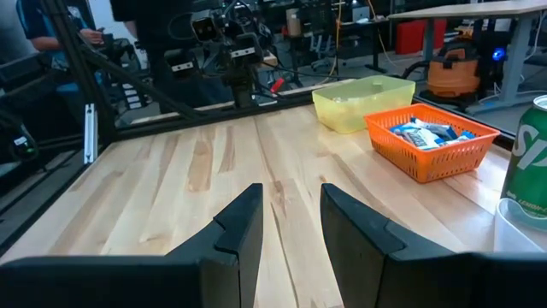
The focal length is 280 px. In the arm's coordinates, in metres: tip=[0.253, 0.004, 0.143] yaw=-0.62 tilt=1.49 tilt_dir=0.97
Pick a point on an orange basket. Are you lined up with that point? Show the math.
Orange basket: pixel (430, 165)
Where the gripper would land if lowered vertically: below the picture
Gap right in the picture ≈ 0.169 m
Gap up in the picture ≈ 0.218 m
Picture right, in the arm's axes = (cos(yaw), sin(yaw)) = (cos(-0.62), sin(-0.62)) = (0.814, -0.581)
Picture up, in the arm's axes = (-sin(yaw), cos(yaw)) = (0.581, 0.814)
Move = gap right × picture right + gap up × picture up = 0.169 × (0.814, -0.581) + 0.218 × (0.581, 0.814) = (0.264, 0.079) m
Goal = tip + move = (0.253, 0.004) + (0.264, 0.079) = (0.517, 0.083) m
Distance to move = √(0.264² + 0.079²) = 0.276 m
Lined up (within 0.02 m)? 0.276 ≥ 0.02, so no
